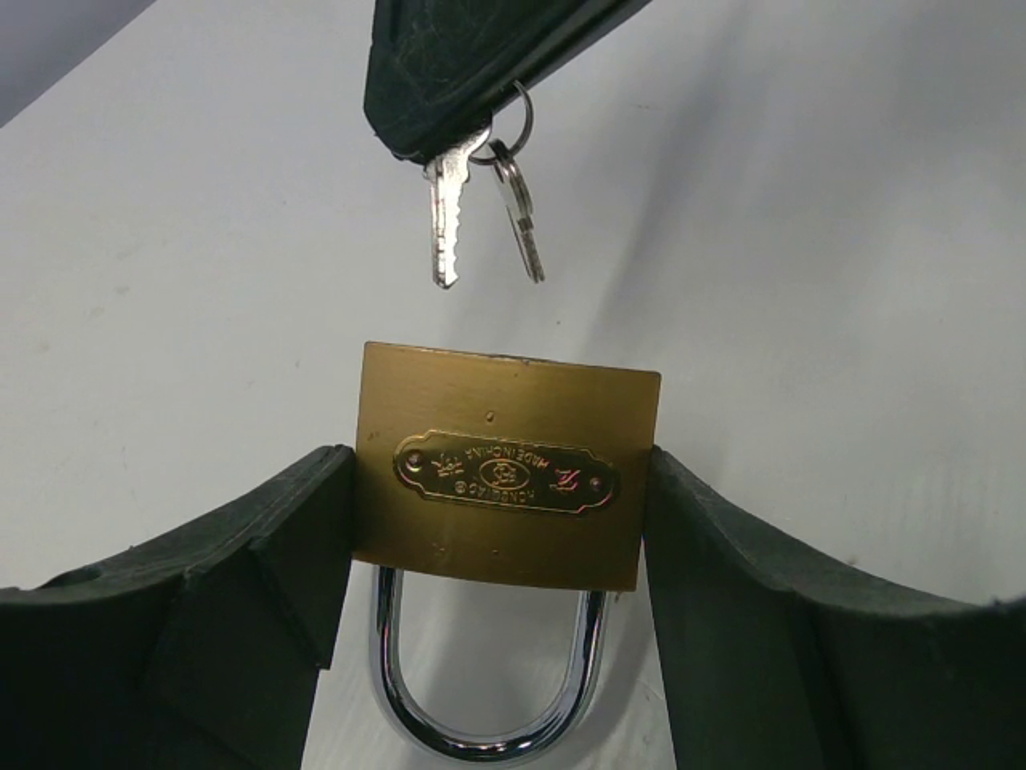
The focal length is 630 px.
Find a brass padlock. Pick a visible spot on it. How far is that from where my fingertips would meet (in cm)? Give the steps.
Where the fingertips would meet: at (500, 459), depth: about 15.0 cm
Brass padlock: at (504, 466), depth: about 13.6 cm
Forward = object depth - fingertip depth = 13.6 - 15.0 = -1.4 cm
Right of the fingertips: about 0.1 cm
Down from the fingertips: about 0.0 cm
Straight-line distance = sqrt(forward^2 + right^2 + down^2) = sqrt((-1.4)^2 + 0.1^2 + 0.0^2) = 1.4 cm
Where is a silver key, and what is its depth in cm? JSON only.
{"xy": [446, 172], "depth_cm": 13.3}
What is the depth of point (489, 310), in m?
0.26
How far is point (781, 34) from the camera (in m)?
0.32
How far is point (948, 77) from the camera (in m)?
0.27
